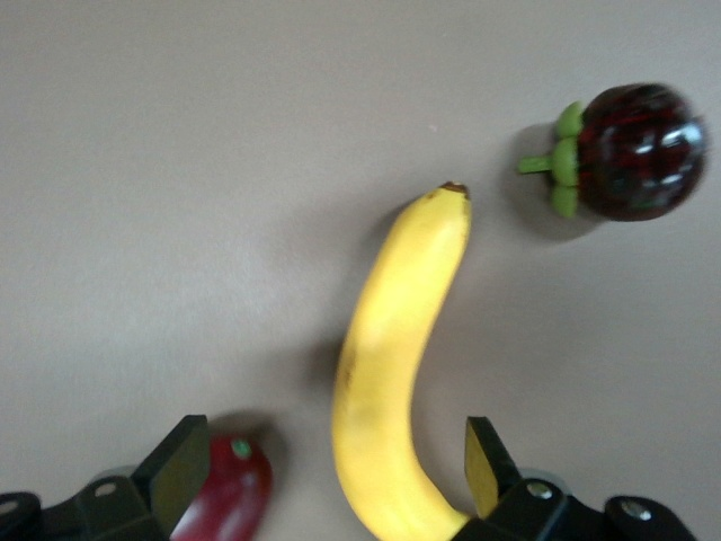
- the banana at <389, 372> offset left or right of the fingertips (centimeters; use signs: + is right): +2.2
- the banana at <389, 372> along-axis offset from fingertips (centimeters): 3.6
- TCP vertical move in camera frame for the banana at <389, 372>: up
